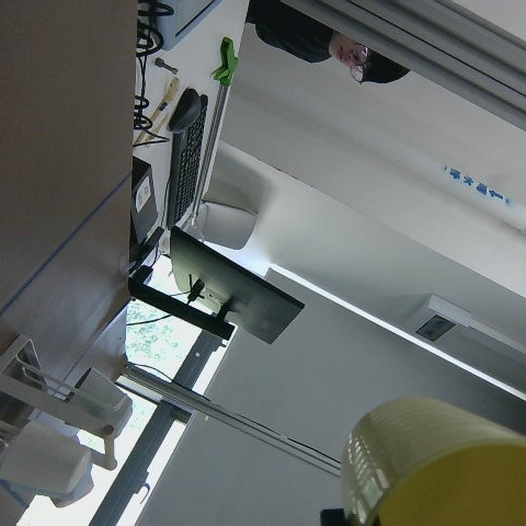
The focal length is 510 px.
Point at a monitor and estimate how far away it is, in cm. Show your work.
Location: (236, 293)
Opposite edges: (170, 254), (287, 325)
Size in pixels = sqrt((287 - 170)^2 + (325 - 254)^2) = 137 px
Real size ≈ 31.2 cm
Distance from the camera = focal length * real size / size in pixels = 510 * 31.2 / 137 = 116.1 cm
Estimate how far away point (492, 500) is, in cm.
18.9
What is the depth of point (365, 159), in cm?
257.8
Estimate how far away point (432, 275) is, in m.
2.575
